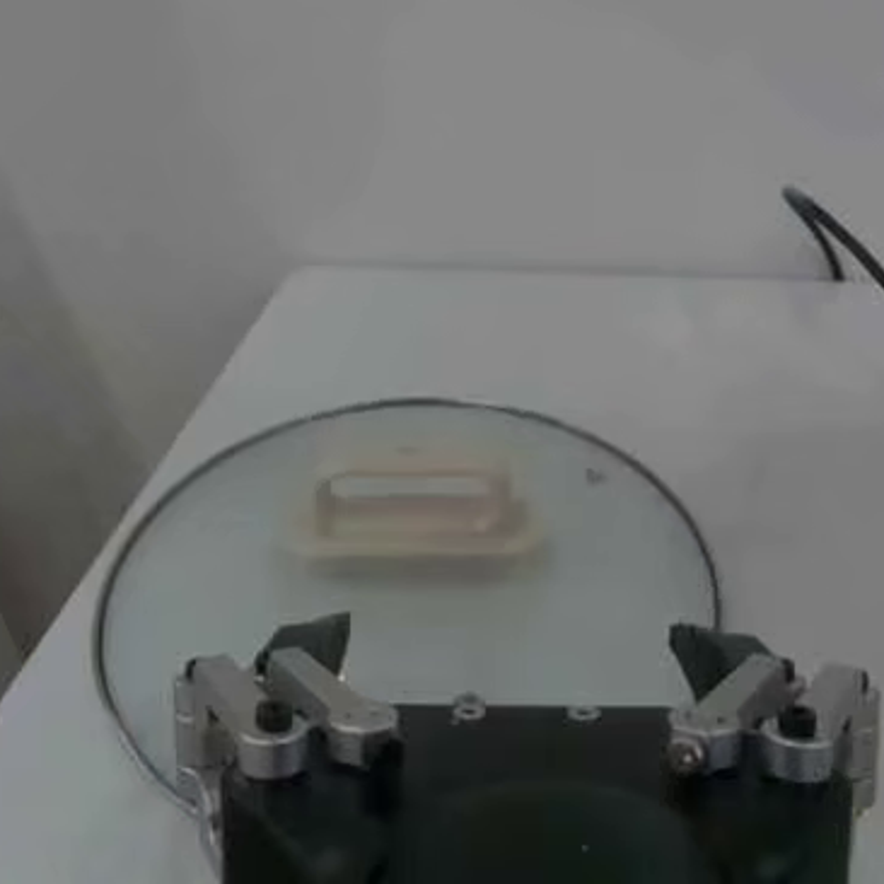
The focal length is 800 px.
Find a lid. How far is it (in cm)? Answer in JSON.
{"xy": [448, 518], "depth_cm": 35.3}
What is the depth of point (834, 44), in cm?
54.5
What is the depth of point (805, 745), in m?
0.142
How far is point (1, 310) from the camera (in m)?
0.693
